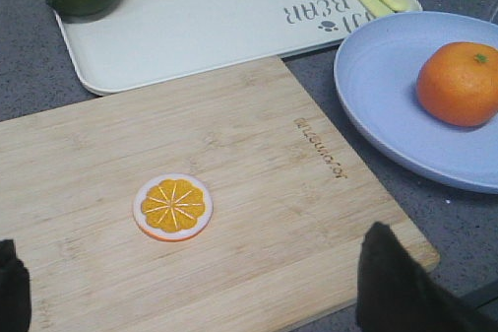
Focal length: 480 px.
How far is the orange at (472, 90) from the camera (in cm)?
38.5
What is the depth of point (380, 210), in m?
0.357
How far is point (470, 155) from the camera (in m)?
0.402
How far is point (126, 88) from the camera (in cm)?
42.9
